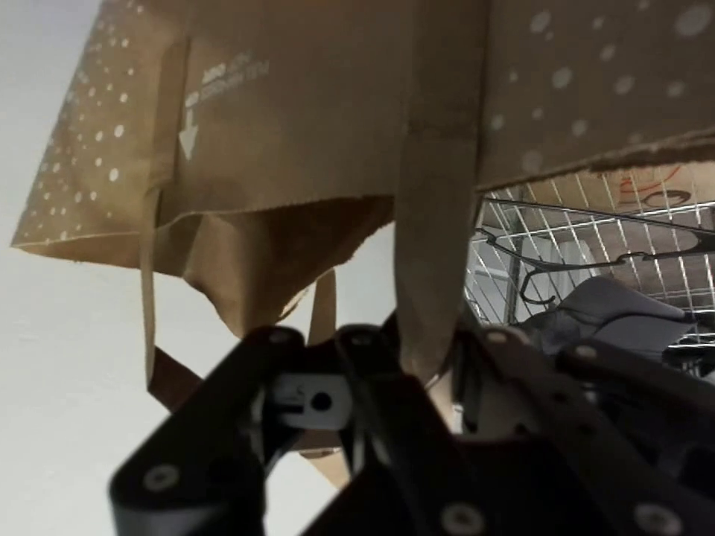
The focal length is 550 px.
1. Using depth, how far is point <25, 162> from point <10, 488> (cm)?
28.6 centimeters
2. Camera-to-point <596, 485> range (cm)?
7.8 centimeters
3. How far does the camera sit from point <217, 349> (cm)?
65.0 centimeters
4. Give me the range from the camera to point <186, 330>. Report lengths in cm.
61.5 centimeters
